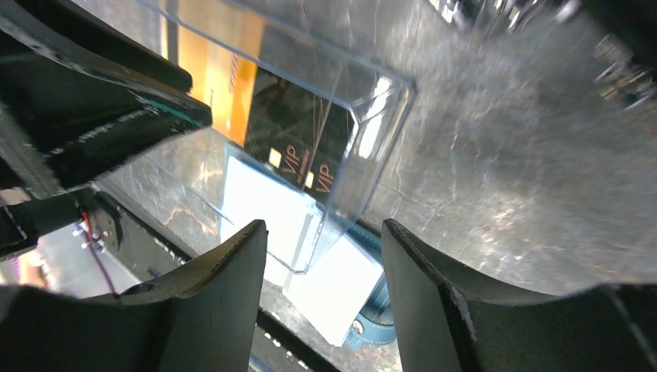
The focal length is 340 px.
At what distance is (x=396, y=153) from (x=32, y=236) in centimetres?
46.8

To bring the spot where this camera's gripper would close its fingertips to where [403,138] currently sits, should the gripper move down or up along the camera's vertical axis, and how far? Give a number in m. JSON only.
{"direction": "up", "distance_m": 0.043}

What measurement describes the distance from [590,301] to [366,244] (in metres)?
0.18

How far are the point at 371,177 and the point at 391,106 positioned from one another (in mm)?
44

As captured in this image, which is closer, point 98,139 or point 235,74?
point 98,139

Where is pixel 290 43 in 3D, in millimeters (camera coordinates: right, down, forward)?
(-21, -83, 193)

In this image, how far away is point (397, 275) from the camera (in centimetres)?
11.6

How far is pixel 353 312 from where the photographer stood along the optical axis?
0.738 feet

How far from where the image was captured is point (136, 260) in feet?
1.47

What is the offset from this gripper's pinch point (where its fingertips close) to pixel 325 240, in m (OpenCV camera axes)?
(0.000, 0.019, 0.076)

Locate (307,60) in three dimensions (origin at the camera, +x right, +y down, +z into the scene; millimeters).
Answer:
(-11, -72, 189)

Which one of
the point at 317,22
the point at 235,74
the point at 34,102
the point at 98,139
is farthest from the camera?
the point at 235,74

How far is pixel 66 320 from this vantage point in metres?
0.04

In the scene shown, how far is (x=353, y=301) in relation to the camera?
222mm

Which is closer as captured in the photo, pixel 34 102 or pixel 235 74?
pixel 34 102

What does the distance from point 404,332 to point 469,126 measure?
0.10 meters

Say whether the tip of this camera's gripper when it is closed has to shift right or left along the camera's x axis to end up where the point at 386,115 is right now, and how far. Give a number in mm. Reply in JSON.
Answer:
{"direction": "right", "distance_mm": 33}

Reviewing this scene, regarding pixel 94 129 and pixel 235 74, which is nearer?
pixel 94 129

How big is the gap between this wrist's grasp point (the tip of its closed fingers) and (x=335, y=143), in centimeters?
6.1

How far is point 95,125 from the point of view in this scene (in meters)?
0.15

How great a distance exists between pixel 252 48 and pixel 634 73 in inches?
7.18

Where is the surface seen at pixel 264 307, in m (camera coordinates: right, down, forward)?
(-0.061, 0.117, 0.325)

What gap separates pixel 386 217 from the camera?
204 millimetres

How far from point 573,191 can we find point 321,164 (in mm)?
126

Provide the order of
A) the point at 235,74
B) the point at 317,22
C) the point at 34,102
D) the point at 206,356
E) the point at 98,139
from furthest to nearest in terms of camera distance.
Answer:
the point at 235,74 > the point at 317,22 > the point at 98,139 > the point at 34,102 > the point at 206,356

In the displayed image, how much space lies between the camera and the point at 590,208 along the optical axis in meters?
0.14

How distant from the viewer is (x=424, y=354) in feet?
0.28
